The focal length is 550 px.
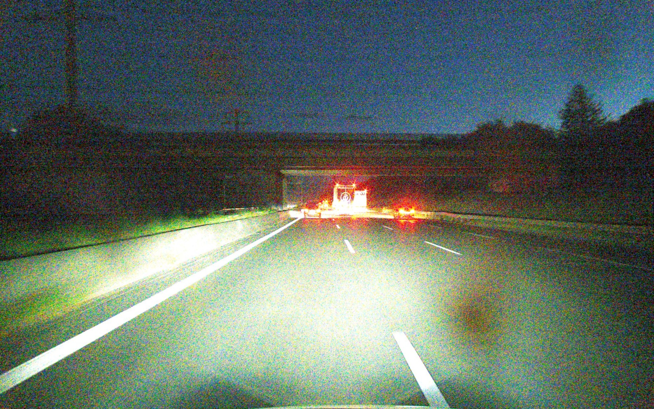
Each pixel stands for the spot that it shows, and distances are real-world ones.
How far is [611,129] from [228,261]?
3709 centimetres

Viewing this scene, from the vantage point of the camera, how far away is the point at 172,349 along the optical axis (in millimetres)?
5908

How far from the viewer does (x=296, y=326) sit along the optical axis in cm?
709

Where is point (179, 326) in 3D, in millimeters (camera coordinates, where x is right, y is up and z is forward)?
(-1970, -1542, 7097)

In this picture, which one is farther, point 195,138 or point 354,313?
point 195,138

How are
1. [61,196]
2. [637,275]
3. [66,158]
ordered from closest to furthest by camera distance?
1. [637,275]
2. [66,158]
3. [61,196]

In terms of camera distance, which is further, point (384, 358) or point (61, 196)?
point (61, 196)

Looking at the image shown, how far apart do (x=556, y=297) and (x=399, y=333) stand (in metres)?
4.03

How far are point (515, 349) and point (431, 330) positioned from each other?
1209mm

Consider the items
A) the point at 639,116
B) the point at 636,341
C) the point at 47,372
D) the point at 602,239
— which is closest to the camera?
the point at 47,372

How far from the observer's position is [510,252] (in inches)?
720

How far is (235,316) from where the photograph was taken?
25.2 ft

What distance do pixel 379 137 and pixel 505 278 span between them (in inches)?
1459

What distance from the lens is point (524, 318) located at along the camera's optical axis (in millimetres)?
7681

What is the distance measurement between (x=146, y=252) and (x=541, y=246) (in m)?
15.0

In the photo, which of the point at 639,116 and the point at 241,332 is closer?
the point at 241,332

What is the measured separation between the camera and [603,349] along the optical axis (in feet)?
19.8

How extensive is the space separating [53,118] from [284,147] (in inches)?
1556

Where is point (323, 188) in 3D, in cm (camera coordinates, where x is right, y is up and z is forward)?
(-112, 157, 7277)

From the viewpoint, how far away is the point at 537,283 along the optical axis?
1113 cm

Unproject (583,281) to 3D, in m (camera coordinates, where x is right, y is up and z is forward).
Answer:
(5.25, -1.60, 11.51)

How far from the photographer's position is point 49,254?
28.1 ft

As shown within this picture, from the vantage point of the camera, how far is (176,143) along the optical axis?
157ft
